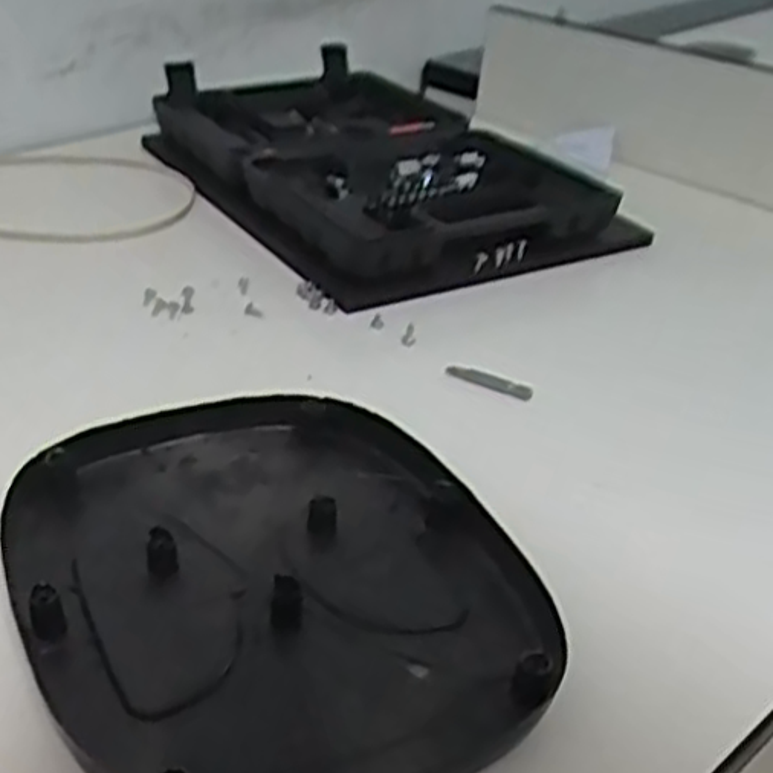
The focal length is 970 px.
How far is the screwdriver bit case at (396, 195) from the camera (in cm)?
75.6
